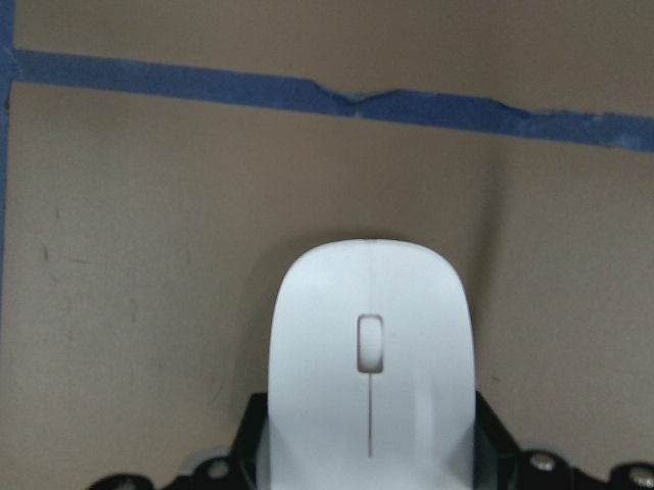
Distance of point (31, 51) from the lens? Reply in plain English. Point (31, 51) sits 15.1 centimetres from the camera.
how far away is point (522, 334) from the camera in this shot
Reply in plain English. Looking through the camera, point (522, 334) is about 14.8 centimetres away.
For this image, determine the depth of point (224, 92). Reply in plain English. From where the picture was taken, point (224, 92) is about 14.8 centimetres away.
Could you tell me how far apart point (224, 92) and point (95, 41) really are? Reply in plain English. Measured in 3D, the distance from point (224, 92) to point (95, 41) is 4.4 centimetres.
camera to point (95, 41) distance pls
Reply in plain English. The camera is separated from point (95, 41) by 14.9 centimetres.
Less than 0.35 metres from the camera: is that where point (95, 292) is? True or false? True.
